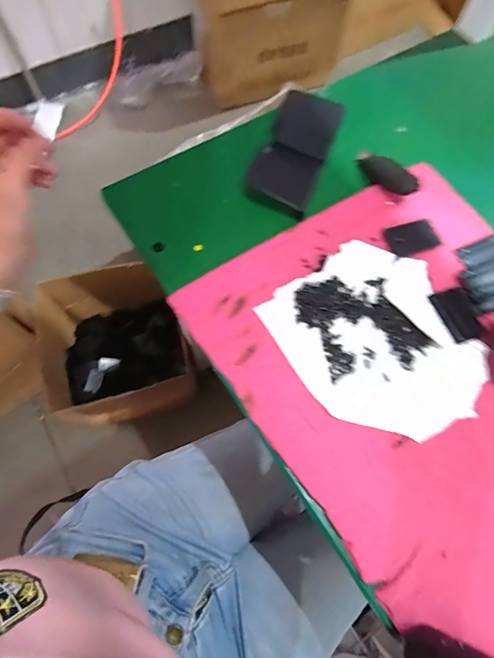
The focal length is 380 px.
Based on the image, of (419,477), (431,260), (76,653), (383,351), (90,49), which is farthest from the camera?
(90,49)

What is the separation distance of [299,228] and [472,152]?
1.245 ft

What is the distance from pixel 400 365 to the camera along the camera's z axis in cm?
34.7

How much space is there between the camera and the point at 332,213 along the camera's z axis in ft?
1.336

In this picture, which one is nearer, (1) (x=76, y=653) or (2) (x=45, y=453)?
(1) (x=76, y=653)

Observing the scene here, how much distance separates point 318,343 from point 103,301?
2.845ft

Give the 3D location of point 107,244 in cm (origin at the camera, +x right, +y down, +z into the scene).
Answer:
(-46.6, -28.1, 127.7)

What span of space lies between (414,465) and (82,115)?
1594 mm

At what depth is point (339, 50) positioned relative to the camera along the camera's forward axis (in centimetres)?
160.4

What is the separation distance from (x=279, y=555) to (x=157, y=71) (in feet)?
5.537

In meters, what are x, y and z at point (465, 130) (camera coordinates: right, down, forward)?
(0.327, -0.297, 0.575)

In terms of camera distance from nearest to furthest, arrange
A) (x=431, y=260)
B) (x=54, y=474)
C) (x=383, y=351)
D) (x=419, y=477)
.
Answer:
(x=419, y=477) → (x=383, y=351) → (x=431, y=260) → (x=54, y=474)

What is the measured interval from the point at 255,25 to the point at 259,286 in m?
1.409

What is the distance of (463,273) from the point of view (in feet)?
1.248

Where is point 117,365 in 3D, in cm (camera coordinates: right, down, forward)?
(-35.0, 9.8, 103.1)

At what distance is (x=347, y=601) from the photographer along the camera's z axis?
0.481 metres

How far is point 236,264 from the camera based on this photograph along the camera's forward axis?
0.379m

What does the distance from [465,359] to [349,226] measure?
0.171 m

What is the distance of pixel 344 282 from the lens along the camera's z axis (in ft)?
1.229

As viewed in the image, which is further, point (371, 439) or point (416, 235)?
point (416, 235)

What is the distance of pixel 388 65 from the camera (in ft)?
1.680

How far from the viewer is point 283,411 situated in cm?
33.1

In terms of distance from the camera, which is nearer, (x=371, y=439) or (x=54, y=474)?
(x=371, y=439)
